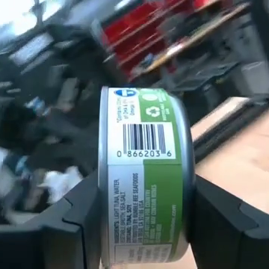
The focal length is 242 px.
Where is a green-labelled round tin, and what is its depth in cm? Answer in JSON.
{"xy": [144, 179], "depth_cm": 8.0}
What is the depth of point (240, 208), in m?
0.068
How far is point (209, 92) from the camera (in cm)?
210.3
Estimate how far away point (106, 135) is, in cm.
8.5
